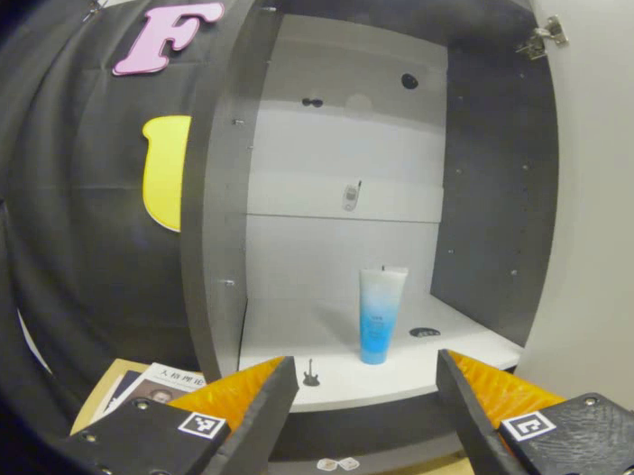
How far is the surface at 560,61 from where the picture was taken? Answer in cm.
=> approximately 19.3 centimetres
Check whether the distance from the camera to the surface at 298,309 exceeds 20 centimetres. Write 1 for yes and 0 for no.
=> 1
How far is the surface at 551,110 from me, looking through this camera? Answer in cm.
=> approximately 24.7 centimetres
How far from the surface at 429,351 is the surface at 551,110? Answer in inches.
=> approximately 15.8 inches
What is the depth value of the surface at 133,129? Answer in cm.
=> approximately 63.2 centimetres
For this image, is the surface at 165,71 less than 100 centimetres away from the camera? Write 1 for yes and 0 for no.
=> 1
